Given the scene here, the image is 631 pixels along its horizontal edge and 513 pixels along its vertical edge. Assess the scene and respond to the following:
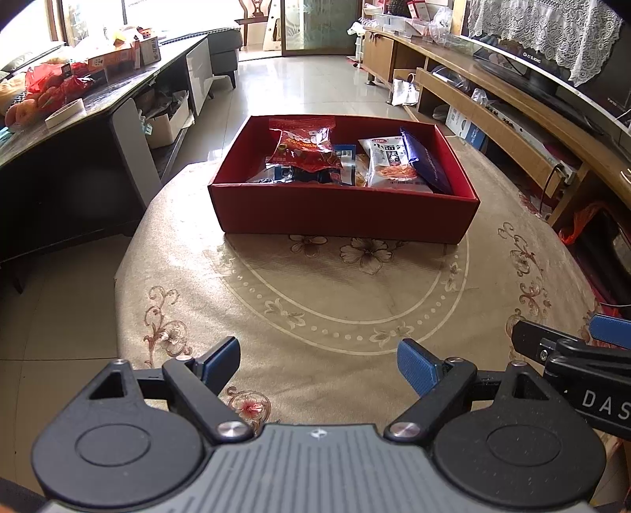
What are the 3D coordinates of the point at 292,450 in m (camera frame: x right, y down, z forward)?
(-0.005, 0.037, 0.053)

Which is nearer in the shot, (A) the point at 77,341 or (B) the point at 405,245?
(B) the point at 405,245

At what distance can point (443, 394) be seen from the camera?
0.07 m

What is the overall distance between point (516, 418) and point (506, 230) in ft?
1.15

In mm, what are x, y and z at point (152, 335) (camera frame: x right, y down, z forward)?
(-157, 58, 243)

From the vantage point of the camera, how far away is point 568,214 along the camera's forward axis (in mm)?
434

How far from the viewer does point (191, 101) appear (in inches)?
33.95

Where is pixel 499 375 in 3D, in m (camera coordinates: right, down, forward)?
(0.063, 0.035, 0.084)

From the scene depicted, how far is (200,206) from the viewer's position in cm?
34.5

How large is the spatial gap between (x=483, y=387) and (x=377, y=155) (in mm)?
294

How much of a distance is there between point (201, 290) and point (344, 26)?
285.9 cm

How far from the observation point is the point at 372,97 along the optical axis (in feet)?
4.30

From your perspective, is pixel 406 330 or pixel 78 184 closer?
pixel 406 330

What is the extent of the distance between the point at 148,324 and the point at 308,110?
47.35 inches

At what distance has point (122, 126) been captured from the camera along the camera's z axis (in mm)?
377

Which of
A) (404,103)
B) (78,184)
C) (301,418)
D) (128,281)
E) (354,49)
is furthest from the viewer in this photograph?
(354,49)

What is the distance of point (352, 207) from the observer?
0.28 meters

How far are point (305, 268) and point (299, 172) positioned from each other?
0.10 metres

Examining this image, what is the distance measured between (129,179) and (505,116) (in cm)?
81.3

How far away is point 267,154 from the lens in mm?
406

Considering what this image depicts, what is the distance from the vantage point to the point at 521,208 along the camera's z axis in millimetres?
358

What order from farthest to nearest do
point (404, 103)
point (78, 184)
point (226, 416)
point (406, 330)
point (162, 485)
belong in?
1. point (404, 103)
2. point (78, 184)
3. point (406, 330)
4. point (226, 416)
5. point (162, 485)

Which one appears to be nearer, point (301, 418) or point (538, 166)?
point (301, 418)
